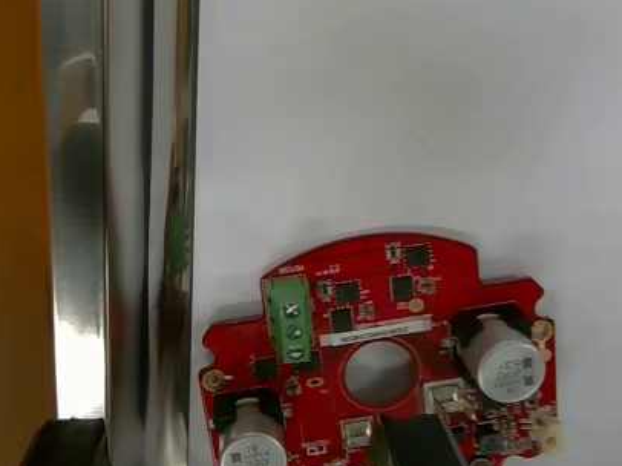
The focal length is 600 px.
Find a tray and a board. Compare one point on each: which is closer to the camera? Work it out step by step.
Tray: pixel (138, 60), depth: about 11.5 cm
Board: pixel (379, 374), depth: about 15.5 cm
Compare the depths: 11.5 < 15.5
Answer: tray
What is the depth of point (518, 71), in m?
0.137
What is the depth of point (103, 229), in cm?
11.4
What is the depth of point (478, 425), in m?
0.155
